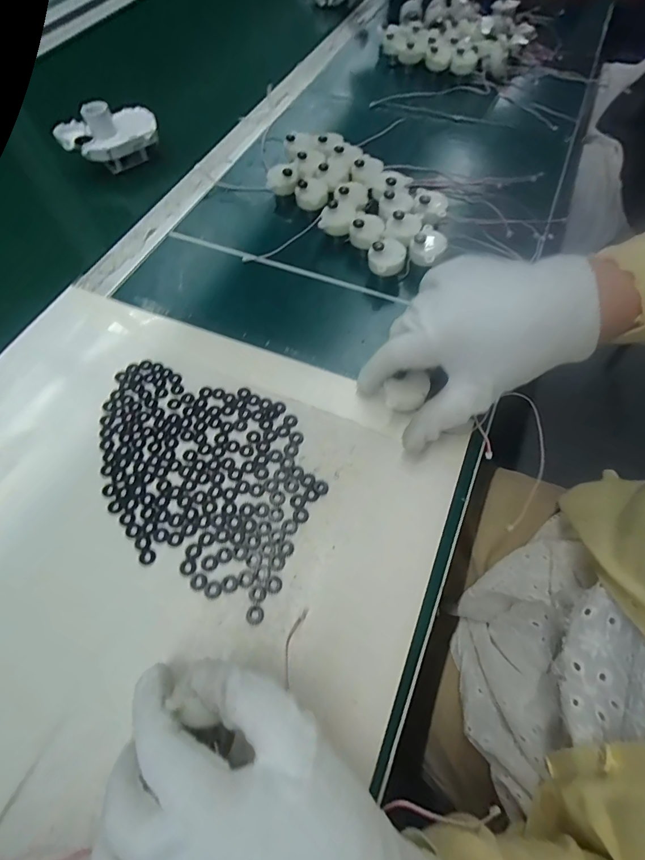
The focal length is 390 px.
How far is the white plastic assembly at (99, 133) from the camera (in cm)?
44.6
